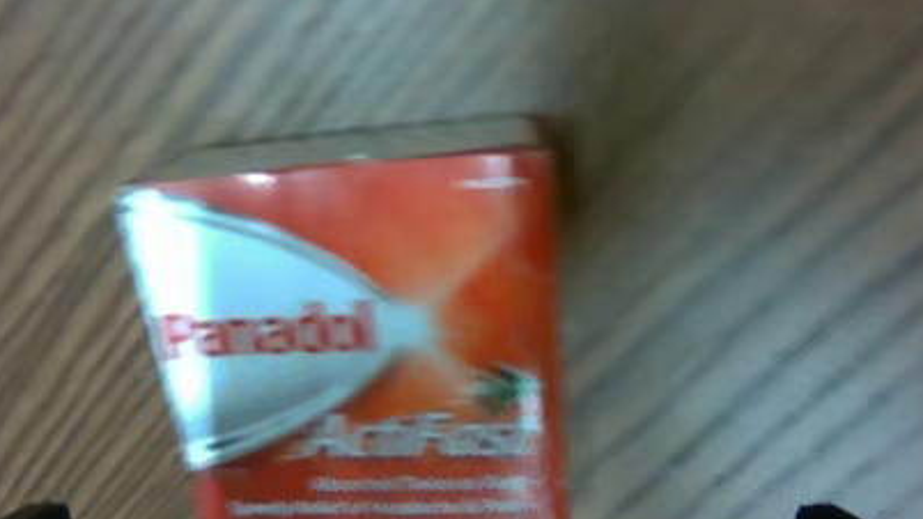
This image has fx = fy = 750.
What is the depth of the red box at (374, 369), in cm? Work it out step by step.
True size ≈ 6.9 cm
Edge pixels: (160, 378), (560, 363)
Apparent size = √((560 − 160)² + (378 − 363)²) = 400 px
Distance from the camera = focal length × true size ÷ apparent size = 750 × 6.9 ÷ 400 = 12.9 cm
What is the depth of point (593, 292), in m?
0.15
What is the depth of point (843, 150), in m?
0.14
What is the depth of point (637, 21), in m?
0.13
